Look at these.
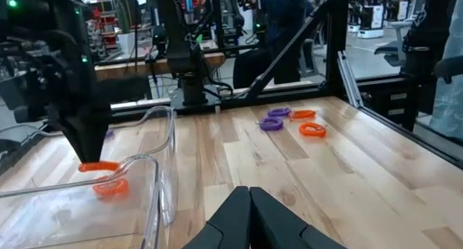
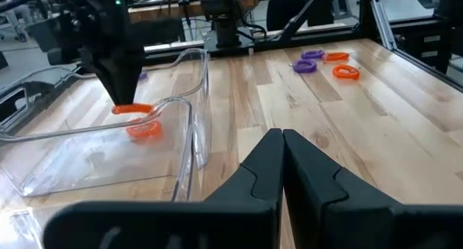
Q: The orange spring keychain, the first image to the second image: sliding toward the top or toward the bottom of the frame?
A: toward the top
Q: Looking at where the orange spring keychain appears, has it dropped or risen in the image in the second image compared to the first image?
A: risen
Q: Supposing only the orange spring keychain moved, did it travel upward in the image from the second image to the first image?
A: no
